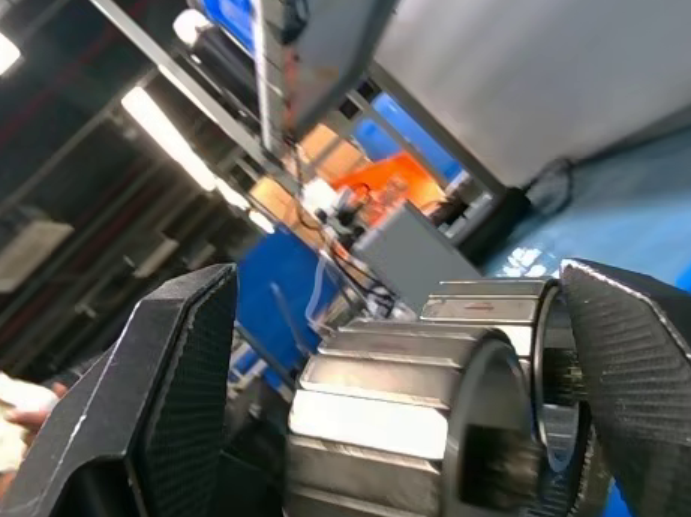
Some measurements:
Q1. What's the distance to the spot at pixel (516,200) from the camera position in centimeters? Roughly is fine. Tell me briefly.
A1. It's 100 centimeters away.

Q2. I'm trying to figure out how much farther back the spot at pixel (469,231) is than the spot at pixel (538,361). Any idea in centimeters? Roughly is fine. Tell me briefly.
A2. 90 centimeters.

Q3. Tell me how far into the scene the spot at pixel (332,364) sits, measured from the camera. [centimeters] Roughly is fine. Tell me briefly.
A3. Maybe 10 centimeters.

